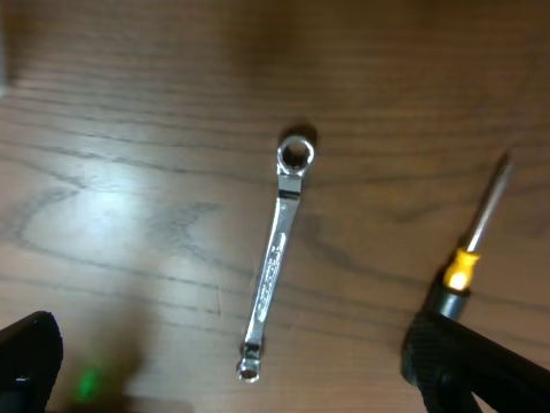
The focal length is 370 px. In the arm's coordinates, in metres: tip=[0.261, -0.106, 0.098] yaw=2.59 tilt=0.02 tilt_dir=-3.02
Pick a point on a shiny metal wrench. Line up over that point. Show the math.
Shiny metal wrench: at (296, 153)
Spot straight below the gripper: (226, 184)
Error right in the picture: about 0.036 m
Error up in the picture: about 0.018 m
Picture right, in the arm's axes = (cos(yaw), sin(yaw)) = (cos(2.59), sin(2.59)) = (-0.852, 0.524)
Picture up, in the arm's axes = (-sin(yaw), cos(yaw)) = (-0.524, -0.852)
Move = error right * picture right + error up * picture up = 0.036 * (-0.852, 0.524) + 0.018 * (-0.524, -0.852) = (-0.040, 0.004) m
Target = tip + move = (0.261, -0.106) + (-0.040, 0.004) = (0.221, -0.102) m
Length of the move = sqrt((-0.040)^2 + 0.004^2) = 0.040 m
Already lined up (within 0.02 m)? 0.040 >= 0.02, so no
